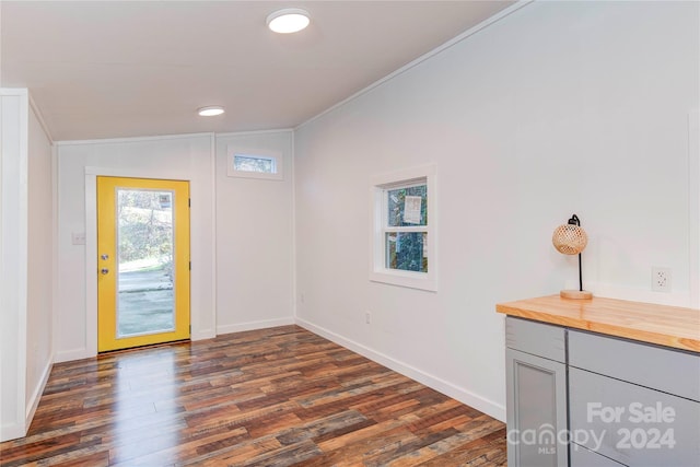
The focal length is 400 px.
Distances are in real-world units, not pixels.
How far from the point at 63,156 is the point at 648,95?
489cm

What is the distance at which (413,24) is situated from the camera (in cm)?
264

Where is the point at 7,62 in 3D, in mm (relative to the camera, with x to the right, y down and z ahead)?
(-1910, -951, 2242)

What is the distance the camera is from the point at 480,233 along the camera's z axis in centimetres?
282

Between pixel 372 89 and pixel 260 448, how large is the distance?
3.17 meters

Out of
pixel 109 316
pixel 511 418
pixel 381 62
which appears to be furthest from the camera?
pixel 109 316

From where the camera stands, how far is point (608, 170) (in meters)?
2.11

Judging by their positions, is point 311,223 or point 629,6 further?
point 311,223

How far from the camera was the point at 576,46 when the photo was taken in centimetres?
225

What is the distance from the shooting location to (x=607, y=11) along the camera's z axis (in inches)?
82.8

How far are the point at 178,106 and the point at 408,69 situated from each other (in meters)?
2.04

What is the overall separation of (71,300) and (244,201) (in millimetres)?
2134

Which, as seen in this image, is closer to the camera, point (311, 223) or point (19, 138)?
point (19, 138)

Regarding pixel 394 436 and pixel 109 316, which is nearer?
pixel 394 436

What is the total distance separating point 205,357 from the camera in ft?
13.6

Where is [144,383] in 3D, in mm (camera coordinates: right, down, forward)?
(-1756, 1283, 3445)

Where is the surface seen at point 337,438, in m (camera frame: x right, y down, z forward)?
(-0.08, 1.27, 2.51)

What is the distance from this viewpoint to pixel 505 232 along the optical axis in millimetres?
2646

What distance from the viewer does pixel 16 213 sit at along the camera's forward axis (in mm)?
2596

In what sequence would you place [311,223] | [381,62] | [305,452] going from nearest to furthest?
[305,452] < [381,62] < [311,223]

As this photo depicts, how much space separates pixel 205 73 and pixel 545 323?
2.68m

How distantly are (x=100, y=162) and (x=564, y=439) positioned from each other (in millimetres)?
4711

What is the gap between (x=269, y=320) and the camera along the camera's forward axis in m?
5.36
